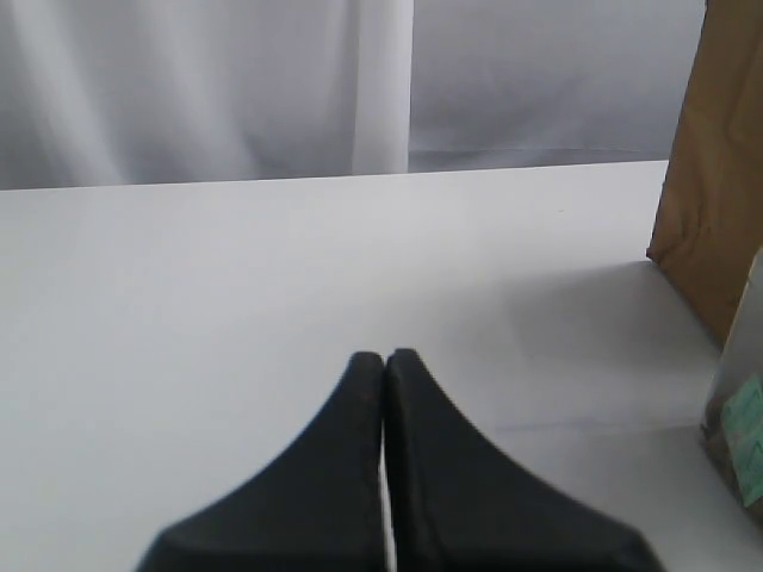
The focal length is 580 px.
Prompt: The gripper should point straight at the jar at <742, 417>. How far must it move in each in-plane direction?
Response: 6.8 in right / 3.9 in down

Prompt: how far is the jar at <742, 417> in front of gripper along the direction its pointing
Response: 5.5 in

